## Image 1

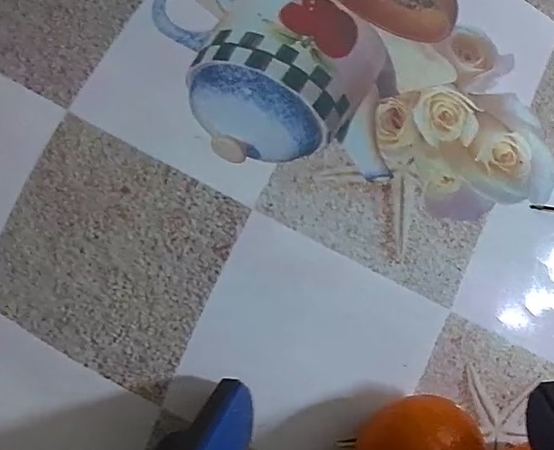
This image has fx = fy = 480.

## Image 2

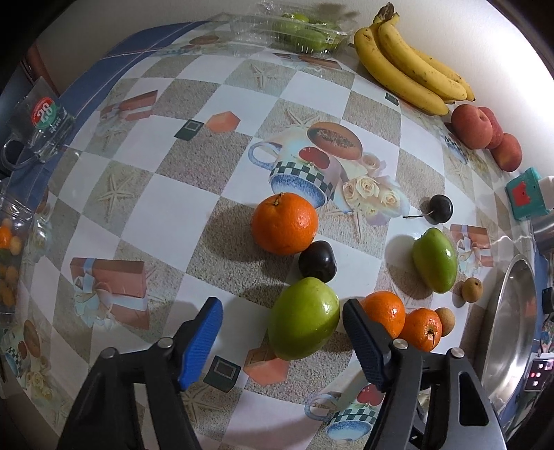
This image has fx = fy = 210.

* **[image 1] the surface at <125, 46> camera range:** 138 mm.
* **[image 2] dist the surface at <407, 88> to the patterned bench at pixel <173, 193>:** 303 mm.
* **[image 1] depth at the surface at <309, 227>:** 136 mm.
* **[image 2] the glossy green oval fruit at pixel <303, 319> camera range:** 105 mm.
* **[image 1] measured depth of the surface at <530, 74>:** 150 mm.
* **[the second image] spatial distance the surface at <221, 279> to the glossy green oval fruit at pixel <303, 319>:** 64 mm.
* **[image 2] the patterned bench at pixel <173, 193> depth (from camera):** 149 mm.
